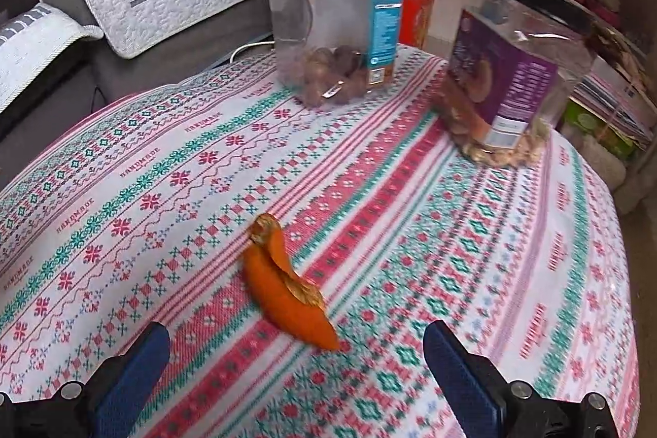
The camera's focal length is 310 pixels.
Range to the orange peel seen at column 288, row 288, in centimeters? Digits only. 16.0
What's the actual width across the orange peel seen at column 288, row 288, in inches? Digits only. 1.2
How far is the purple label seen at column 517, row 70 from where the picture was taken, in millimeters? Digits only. 152
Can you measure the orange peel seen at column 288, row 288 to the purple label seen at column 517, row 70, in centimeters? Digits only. 21.0
